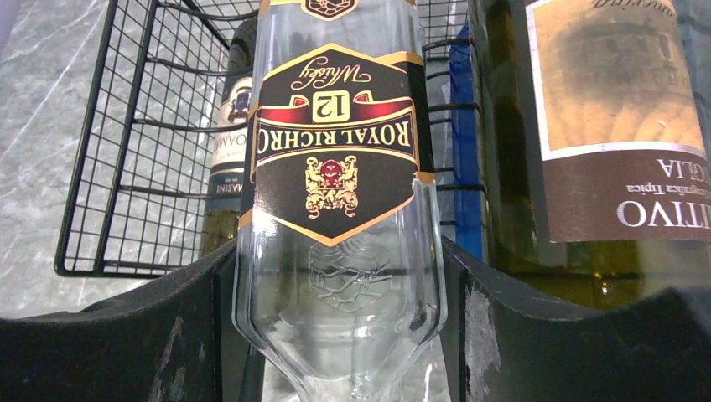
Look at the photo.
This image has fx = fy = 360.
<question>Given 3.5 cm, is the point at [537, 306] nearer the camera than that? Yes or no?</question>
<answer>No.</answer>
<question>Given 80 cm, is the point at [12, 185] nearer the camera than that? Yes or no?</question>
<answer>Yes.</answer>
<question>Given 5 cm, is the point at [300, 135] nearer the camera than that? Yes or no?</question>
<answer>No.</answer>
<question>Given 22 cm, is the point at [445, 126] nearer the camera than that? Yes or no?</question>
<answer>No.</answer>
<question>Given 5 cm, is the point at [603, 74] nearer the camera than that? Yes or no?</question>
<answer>No.</answer>
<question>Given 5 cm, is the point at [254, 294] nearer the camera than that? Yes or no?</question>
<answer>No.</answer>
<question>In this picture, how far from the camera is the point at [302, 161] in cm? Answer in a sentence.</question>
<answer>The point at [302, 161] is at a depth of 11.5 cm.</answer>
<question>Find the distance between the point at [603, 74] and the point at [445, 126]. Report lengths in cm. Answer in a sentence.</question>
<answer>The point at [445, 126] lies at a distance from the point at [603, 74] of about 19.0 cm.</answer>
